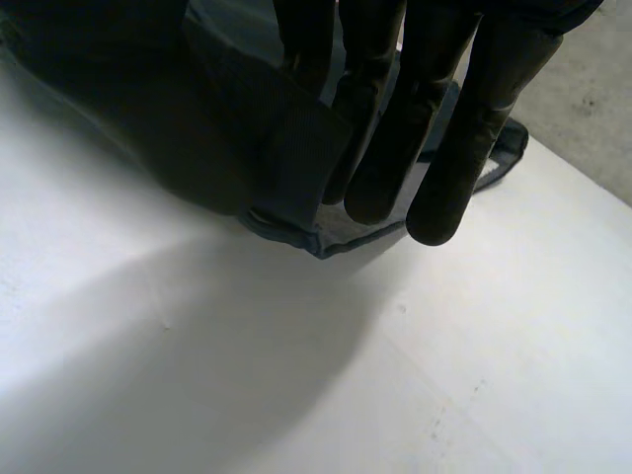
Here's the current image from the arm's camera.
- what depth is the spot at pixel (554, 128) at
Roughly is fine. Tell me briefly.
- Estimated at 22 in.
- Depth to the spot at pixel (549, 101), please. Roughly is fine. Tell me briefly.
- 22 in from the camera.
- Measure the spot at pixel (549, 101) to the spot at pixel (565, 163), straight line. Roughly is fine. Tell me briefly.
- approx 4 in
- Could you work out the distance between the spot at pixel (619, 188) and the spot at pixel (555, 109)? Roughly is fine. Tell me briefly.
- Just about 6 in.
- What depth would a depth sensor at the camera report for the spot at pixel (584, 67)? Roughly is fine. Tell me briefly.
- The spot at pixel (584, 67) sits about 21 in away.
